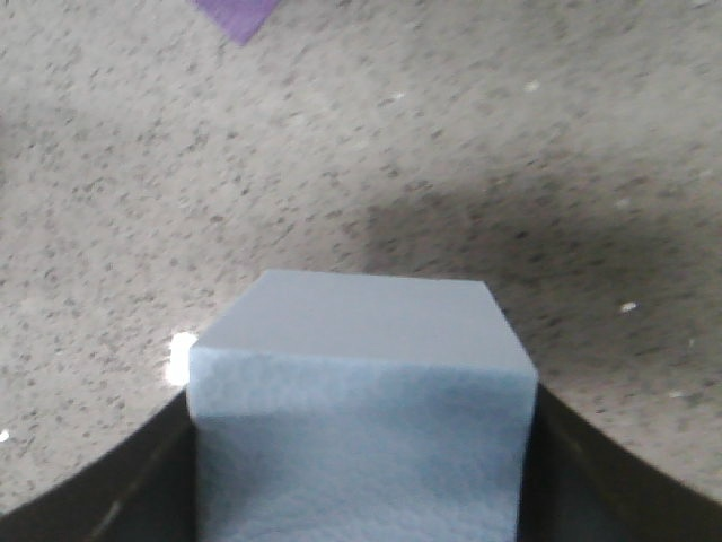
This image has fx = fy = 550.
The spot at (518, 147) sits 19.4 cm from the camera.
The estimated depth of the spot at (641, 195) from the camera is 19.0 cm.
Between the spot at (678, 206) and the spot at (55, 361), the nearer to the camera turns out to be the spot at (678, 206).
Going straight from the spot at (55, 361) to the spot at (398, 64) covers 17.2 cm.
